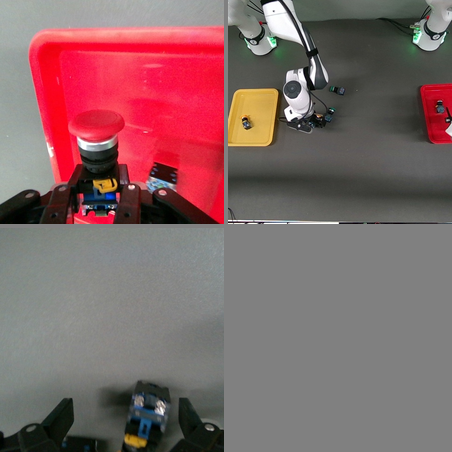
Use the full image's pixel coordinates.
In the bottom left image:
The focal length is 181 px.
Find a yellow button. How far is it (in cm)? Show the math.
Position in the image: (135, 441)
Opposite edges: (124, 438), (146, 445)
Size in the image = sqrt((146 - 124)^2 + (445 - 438)^2) = 23 px
Actual size: about 1.7 cm
Distance = focal length * actual size / size in the image = 181 * 1.7 / 23 = 13.4 cm
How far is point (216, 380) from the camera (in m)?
0.16
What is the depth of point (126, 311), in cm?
16.6
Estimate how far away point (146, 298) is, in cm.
16.3
